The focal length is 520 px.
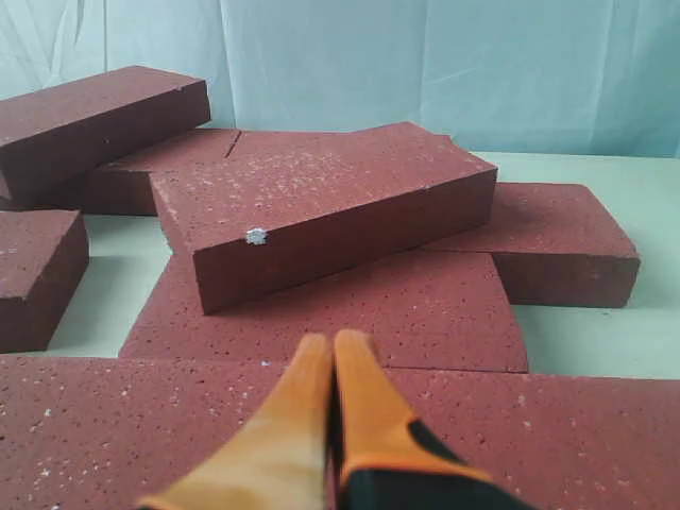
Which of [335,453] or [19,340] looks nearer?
[335,453]

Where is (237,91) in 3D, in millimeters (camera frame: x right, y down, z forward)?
(-127, -176, 659)

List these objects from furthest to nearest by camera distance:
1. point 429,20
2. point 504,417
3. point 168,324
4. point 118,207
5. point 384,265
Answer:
point 429,20
point 118,207
point 384,265
point 168,324
point 504,417

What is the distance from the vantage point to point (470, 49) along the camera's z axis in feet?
1.969

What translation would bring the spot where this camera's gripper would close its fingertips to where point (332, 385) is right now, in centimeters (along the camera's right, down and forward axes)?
(-0.1, -0.4, -2.5)

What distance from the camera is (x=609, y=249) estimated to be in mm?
392

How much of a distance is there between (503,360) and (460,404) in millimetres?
47

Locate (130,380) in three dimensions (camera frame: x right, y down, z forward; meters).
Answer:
(-0.110, 0.078, 0.278)

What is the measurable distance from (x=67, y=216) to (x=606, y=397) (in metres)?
0.402

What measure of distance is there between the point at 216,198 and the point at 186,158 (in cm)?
19.2

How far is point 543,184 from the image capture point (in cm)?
47.9

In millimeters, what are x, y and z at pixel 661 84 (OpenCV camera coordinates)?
(365, -167, 598)

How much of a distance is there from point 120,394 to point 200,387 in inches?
1.57

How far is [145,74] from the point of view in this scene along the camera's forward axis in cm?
59.8

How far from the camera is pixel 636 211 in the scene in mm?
532

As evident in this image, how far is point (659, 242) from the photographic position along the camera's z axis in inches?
19.13

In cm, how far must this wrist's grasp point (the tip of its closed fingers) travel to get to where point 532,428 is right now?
17.4

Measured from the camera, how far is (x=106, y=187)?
517 millimetres

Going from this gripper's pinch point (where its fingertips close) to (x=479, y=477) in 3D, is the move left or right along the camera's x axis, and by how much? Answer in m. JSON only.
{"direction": "right", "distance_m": 0.018}

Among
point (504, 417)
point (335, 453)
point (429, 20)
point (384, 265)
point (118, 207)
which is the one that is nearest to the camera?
point (335, 453)

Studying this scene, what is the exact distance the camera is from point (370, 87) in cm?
63.7

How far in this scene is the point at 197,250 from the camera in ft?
0.998

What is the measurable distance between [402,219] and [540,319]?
13.4 centimetres

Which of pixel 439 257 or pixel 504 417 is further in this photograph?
pixel 439 257

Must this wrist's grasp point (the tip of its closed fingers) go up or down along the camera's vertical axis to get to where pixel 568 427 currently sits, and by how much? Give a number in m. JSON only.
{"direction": "down", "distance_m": 0.062}

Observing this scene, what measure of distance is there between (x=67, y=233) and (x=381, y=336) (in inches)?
10.32
